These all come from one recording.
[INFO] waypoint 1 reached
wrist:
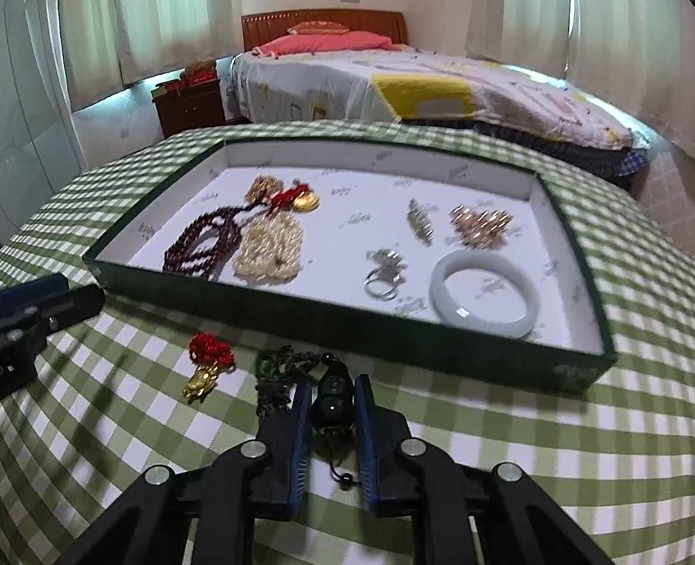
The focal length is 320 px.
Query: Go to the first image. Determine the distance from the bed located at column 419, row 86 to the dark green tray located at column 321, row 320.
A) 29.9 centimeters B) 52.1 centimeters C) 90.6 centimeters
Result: B)
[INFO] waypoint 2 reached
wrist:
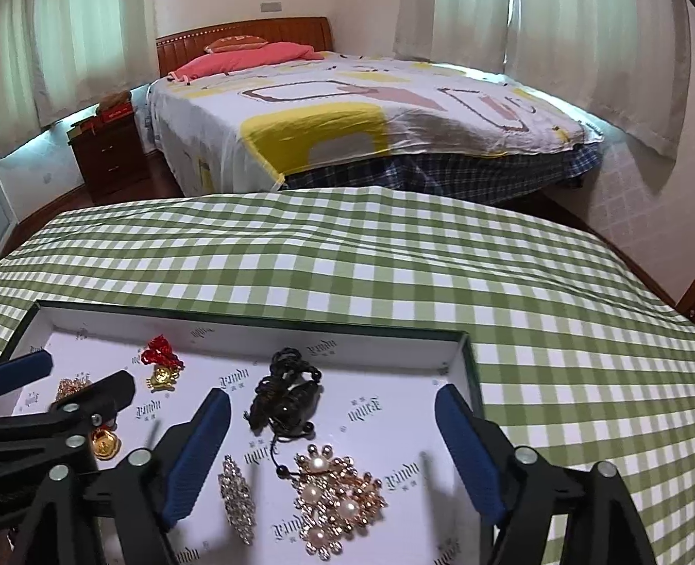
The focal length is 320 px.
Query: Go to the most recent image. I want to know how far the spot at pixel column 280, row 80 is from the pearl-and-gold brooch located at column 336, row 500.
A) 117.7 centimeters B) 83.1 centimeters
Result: B)
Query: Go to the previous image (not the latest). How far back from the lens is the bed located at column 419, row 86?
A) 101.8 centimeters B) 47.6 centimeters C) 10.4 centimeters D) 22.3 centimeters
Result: B)
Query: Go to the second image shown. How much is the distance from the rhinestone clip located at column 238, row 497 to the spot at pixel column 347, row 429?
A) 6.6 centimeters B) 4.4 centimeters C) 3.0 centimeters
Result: A)
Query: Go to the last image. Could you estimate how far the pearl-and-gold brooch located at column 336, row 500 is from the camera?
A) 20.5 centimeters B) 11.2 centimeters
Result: B)
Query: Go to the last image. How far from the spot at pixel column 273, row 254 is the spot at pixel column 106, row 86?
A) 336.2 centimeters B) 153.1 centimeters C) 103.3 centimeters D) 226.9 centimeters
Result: D)
